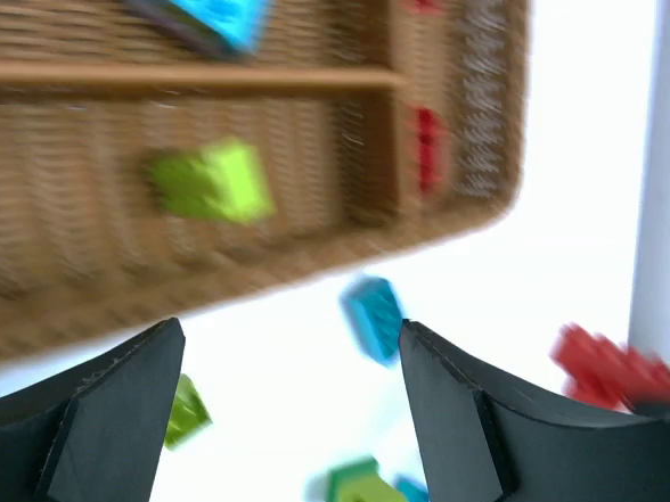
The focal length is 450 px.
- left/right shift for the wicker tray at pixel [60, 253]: 11 centimetres to the left
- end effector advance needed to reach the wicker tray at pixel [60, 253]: 7 centimetres
